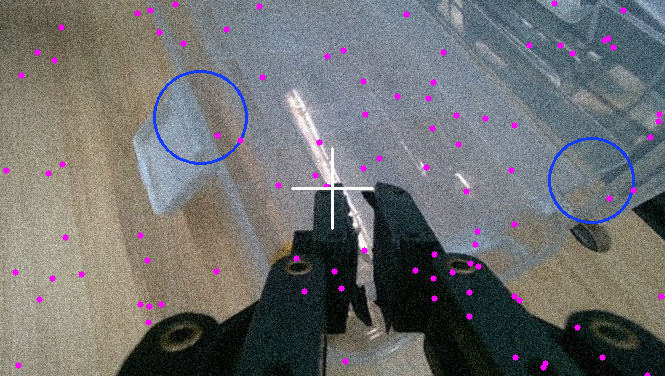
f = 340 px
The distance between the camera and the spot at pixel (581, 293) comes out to 30.5 cm.
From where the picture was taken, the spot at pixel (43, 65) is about 32.1 cm away.
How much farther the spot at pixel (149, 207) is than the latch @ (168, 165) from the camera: 5.1 cm.
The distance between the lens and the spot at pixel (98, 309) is 21.6 cm.
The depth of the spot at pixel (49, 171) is 26.1 cm.
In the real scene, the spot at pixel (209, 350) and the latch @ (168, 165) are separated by 18.2 cm, point to point.
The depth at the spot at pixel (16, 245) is 22.7 cm.
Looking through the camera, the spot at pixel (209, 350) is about 5.3 cm away.
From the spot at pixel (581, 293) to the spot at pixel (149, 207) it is 37.6 cm.
